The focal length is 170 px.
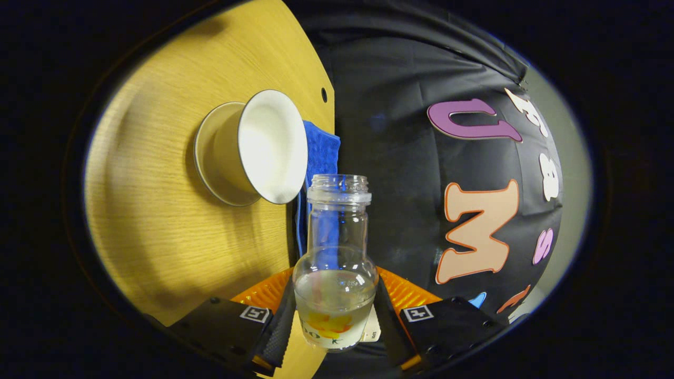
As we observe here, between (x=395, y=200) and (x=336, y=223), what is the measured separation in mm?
443

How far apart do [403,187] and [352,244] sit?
447mm

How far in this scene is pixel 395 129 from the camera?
1.634ft

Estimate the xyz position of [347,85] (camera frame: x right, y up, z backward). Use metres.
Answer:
(0.034, 0.461, -0.501)

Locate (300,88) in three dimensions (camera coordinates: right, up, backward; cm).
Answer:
(-8.3, 26.2, -29.3)

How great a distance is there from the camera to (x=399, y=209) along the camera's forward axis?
493mm

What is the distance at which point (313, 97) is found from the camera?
36.9 centimetres

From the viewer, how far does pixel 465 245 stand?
406 millimetres

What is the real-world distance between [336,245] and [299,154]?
0.328 ft

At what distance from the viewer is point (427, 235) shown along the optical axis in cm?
45.5

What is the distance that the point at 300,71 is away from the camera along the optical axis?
0.28 meters

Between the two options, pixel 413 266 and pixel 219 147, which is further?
pixel 413 266

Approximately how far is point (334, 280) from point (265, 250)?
13.1 cm

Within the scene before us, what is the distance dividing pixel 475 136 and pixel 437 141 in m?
0.14

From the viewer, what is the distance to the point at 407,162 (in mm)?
491

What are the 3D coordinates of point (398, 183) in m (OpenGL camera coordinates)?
(0.190, 0.035, -0.497)

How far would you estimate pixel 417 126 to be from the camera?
472mm

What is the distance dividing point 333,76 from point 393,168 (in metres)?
0.46

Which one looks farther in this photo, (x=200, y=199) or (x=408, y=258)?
(x=408, y=258)

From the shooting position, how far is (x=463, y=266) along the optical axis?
1.307 ft

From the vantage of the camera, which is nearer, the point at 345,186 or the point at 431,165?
the point at 345,186
